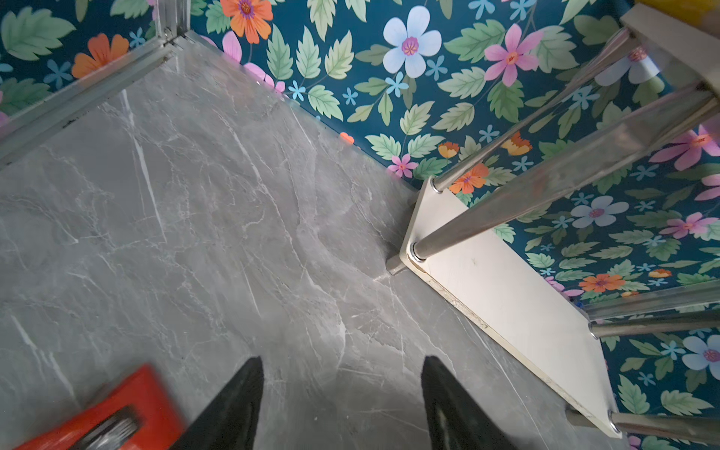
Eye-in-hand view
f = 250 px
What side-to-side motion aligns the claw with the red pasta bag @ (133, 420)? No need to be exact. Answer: From here, 17 cm left.
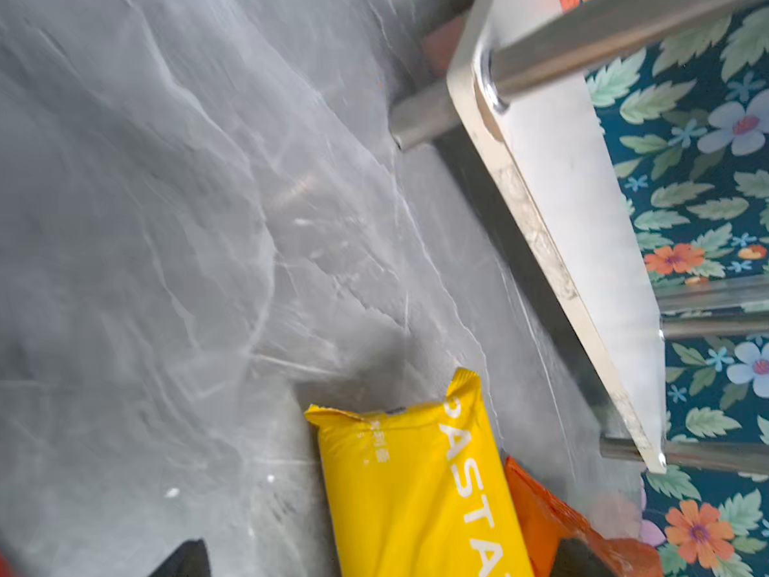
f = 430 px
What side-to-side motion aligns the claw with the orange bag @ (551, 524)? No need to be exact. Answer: From here, 11 cm right.
